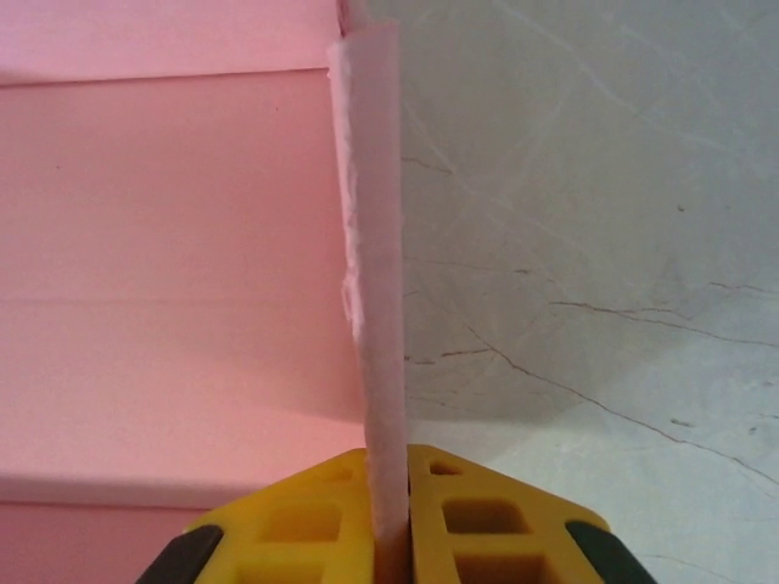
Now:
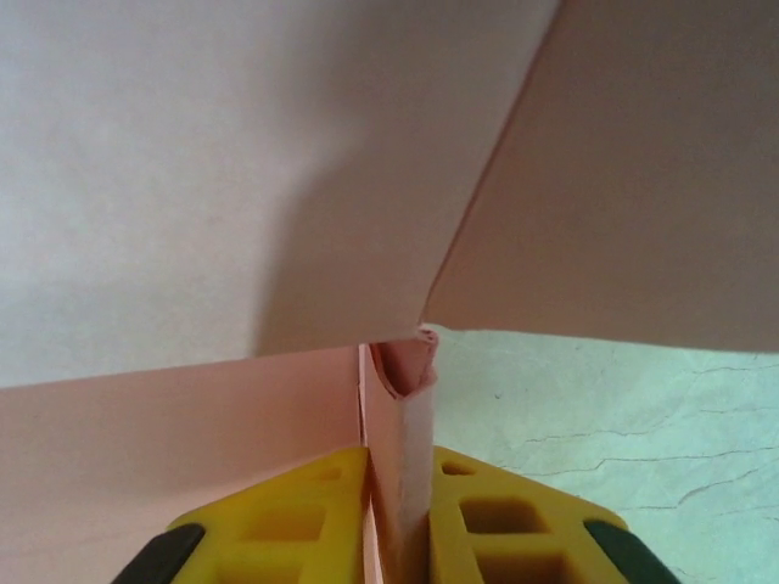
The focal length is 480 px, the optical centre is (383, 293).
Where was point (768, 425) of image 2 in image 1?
out of view
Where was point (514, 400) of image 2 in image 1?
[705, 219]
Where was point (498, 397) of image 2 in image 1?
[683, 209]
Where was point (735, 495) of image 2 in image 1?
out of view
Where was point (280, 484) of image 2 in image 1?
on the gripper
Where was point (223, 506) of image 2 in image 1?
on the gripper
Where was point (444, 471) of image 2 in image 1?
on the gripper
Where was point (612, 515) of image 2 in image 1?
on the gripper
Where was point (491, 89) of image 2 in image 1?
out of view
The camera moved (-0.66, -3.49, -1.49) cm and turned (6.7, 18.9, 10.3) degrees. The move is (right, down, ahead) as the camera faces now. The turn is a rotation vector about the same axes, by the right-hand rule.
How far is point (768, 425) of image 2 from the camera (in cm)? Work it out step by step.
In image 1: out of view, so can't triangulate
Depth ≈ 13.9 cm
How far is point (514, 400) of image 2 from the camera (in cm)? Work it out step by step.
In image 1: (705, 219)
Lens distortion: small
Corrected for the turn = (705, 219) rotated by (-6.7, -18.9, -10.3) degrees = (499, 247)
Parallax in y = 247 - 400 = -153 px
Pixels from centre = 247 - 293 = -46 px
Depth = (focal length · move down - pixels from centre · move ahead) / parallax = (480 · (-3.49) - (-46) · (-1.49)) / (-153) = (-1675.2 - 68.54) / (-153) = -1743.74 / (-153) = 11.4 cm
